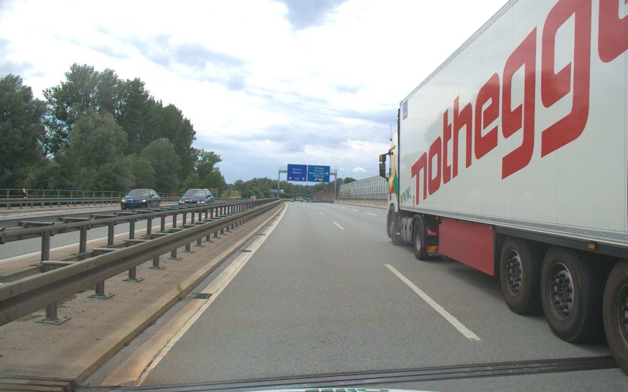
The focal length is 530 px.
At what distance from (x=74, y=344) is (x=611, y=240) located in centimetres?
503

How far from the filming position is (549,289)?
6200 mm

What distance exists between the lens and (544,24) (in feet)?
19.6

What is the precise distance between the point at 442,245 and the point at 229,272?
444 cm

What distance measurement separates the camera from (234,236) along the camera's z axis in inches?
698

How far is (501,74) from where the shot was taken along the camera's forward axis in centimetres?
729

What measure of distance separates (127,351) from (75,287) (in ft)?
2.69

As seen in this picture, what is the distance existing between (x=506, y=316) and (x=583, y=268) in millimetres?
1572

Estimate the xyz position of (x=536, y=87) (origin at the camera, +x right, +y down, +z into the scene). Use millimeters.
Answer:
(2545, -1176, 6168)

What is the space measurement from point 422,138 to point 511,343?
7.14 meters

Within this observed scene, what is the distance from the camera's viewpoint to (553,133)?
5.77 metres

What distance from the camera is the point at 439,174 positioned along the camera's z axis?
35.0 feet

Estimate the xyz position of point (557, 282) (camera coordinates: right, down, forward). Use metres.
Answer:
(2.72, 0.98, 6.02)

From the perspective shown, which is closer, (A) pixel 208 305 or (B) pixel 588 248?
(B) pixel 588 248

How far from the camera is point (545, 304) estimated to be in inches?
243

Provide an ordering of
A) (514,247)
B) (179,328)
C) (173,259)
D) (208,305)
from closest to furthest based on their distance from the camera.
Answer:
(179,328) → (514,247) → (208,305) → (173,259)

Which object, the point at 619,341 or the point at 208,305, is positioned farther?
the point at 208,305

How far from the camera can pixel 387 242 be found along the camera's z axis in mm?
17539

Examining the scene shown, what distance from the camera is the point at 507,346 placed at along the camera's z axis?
5468 millimetres

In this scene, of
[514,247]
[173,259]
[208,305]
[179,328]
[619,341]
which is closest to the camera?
[619,341]

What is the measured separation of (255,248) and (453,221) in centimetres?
698

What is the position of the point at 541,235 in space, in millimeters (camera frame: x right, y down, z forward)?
(2571, 473, 6094)

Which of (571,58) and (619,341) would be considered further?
(571,58)
